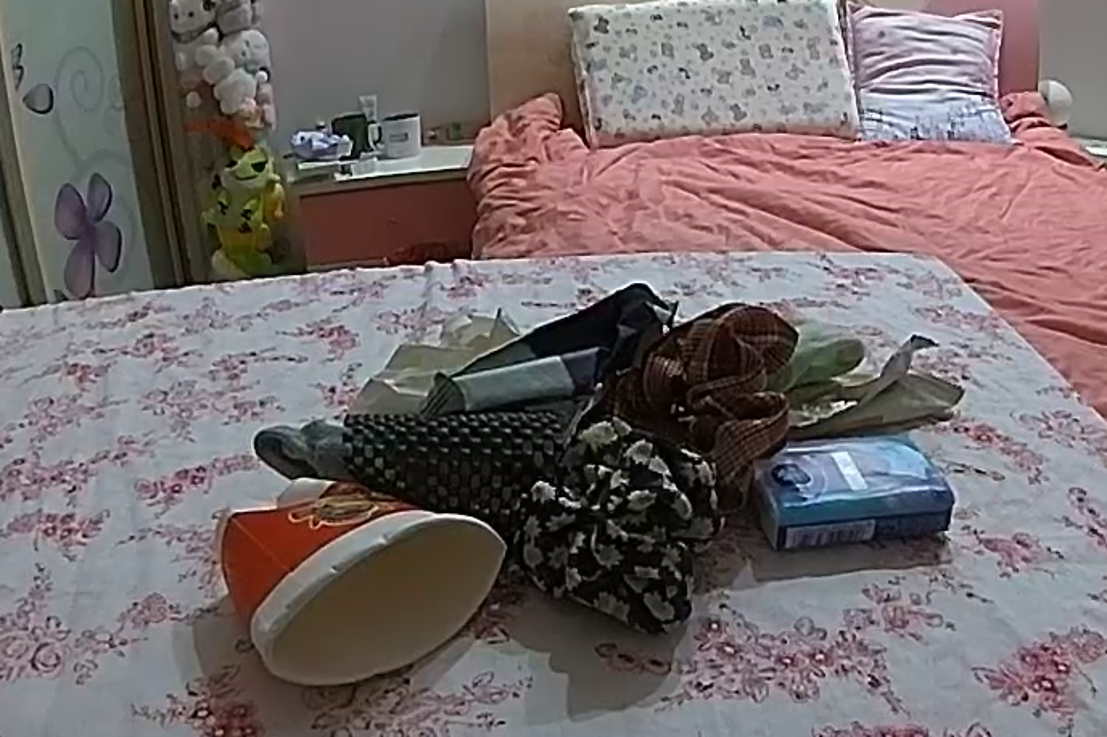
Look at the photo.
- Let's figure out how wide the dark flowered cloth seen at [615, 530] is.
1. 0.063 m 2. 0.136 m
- 1
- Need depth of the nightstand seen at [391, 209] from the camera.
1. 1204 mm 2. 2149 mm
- 2
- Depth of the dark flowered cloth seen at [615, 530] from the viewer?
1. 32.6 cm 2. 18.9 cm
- 1
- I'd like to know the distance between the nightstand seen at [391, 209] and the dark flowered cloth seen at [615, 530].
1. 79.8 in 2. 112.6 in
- 1
